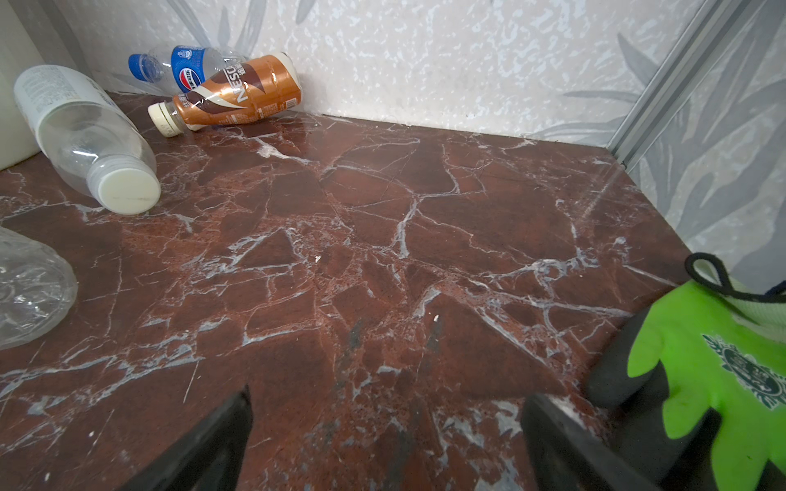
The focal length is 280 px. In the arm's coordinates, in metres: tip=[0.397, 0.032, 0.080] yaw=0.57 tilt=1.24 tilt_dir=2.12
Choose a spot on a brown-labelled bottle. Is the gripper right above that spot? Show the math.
Brown-labelled bottle: at (232, 95)
Going straight down, the gripper lands at: (371, 451)
Error right in the image: about -0.165 m
Error up in the image: about 0.305 m
Image right, in the arm's axes = (cos(yaw), sin(yaw)) = (cos(0.57), sin(0.57)) = (0.842, 0.540)
Image up, in the arm's axes = (-sin(yaw), cos(yaw)) = (-0.540, 0.842)
Move = error right * image right + error up * image up = -0.165 * (0.842, 0.540) + 0.305 * (-0.540, 0.842) = (-0.304, 0.168) m
Goal = tip + move = (0.397, 0.032) + (-0.304, 0.168) = (0.093, 0.200) m
Length of the move = sqrt((-0.304)^2 + 0.168^2) = 0.347 m
Lined up (within 0.02 m)? 0.347 >= 0.02, so no
